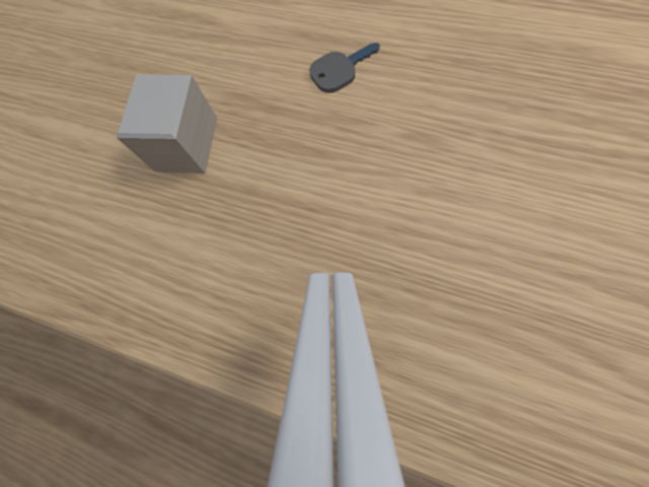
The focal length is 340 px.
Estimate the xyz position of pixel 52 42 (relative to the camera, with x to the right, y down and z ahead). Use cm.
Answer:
(-17.7, -13.1, 22.3)

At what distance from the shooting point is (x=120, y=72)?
209 mm

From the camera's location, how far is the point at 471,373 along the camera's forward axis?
139 mm

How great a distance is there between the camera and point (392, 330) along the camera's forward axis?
0.484 feet

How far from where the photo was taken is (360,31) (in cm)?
20.0

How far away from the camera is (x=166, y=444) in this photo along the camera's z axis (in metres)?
0.720

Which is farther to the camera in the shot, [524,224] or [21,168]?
[21,168]

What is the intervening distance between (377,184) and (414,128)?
37 mm

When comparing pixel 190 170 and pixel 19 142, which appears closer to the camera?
pixel 190 170

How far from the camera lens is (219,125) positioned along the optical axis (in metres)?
0.190

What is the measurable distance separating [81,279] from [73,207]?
0.042 metres

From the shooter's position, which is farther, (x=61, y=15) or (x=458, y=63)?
(x=61, y=15)

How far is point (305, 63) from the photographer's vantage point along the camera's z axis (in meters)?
0.197

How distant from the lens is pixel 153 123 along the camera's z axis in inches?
5.99

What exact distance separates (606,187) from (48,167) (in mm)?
288

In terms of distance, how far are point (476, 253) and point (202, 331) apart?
0.129 meters

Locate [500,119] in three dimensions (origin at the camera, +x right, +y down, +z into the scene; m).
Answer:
(0.089, -0.063, 0.174)
